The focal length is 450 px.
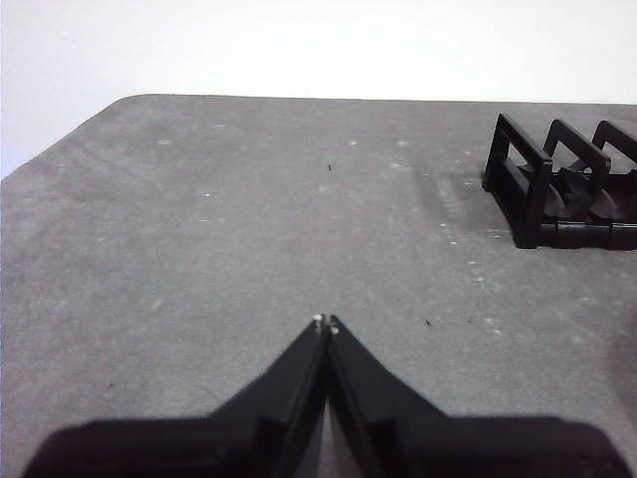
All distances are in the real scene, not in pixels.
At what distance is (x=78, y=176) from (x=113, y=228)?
0.434 feet

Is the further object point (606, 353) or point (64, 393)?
point (606, 353)

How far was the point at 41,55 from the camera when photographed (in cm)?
71.0

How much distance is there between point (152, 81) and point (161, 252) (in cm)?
47.5

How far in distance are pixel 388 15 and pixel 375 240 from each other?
457mm

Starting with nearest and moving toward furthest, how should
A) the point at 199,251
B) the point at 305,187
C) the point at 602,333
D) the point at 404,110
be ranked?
1. the point at 602,333
2. the point at 199,251
3. the point at 305,187
4. the point at 404,110

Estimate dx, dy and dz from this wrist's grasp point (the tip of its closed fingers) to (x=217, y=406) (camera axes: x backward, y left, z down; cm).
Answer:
(-11.7, 6.0, 6.5)

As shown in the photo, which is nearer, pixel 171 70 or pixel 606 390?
pixel 606 390

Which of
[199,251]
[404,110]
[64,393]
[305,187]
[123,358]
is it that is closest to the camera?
[64,393]

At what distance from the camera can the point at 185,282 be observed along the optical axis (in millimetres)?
339

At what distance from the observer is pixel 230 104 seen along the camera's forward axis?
0.714 m

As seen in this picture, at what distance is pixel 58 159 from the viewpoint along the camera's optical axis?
52.5cm

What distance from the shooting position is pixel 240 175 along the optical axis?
495 millimetres

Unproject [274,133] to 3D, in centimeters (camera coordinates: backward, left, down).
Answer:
(-60.6, 6.9, -14.2)

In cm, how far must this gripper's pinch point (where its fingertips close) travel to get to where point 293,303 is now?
19.1

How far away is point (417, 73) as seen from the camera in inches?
28.87

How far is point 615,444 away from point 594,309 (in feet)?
0.366

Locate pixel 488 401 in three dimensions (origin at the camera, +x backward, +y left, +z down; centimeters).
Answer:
(-25.5, -9.1, 9.1)

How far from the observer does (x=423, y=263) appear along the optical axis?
36.3cm

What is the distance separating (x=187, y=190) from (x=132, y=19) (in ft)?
1.292

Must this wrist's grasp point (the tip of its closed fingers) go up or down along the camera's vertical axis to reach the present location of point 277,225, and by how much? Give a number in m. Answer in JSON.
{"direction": "up", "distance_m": 0.040}

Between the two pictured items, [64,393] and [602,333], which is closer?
[64,393]

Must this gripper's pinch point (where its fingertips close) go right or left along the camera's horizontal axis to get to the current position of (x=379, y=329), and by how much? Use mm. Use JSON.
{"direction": "right", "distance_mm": 36}

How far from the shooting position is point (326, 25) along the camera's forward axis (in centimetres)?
69.6

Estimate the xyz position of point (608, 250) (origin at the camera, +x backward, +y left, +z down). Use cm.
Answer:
(-38.1, -23.7, 0.9)

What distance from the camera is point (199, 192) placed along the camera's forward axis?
0.459 meters

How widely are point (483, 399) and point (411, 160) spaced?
336mm
